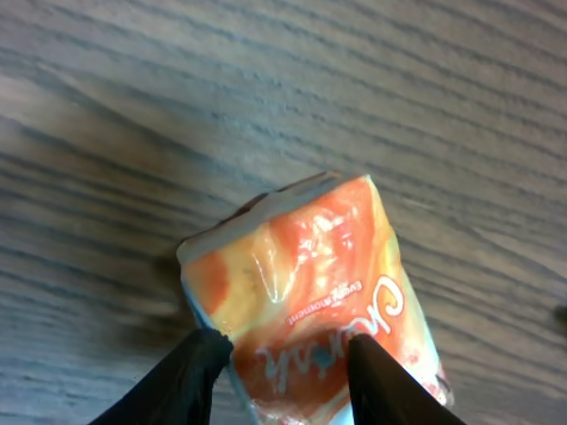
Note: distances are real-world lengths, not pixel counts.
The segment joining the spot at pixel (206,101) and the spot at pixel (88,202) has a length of 4.1 cm.
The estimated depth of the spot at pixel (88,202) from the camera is 10.0 cm.
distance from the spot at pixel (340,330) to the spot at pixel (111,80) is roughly 8.6 cm
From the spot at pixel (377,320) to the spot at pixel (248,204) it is 4.8 cm.
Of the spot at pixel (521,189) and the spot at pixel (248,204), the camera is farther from the spot at pixel (521,189).
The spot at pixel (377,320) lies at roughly 10.2 cm from the camera.
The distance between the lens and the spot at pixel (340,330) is 9.6 cm.
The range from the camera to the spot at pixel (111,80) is 9.9 cm.
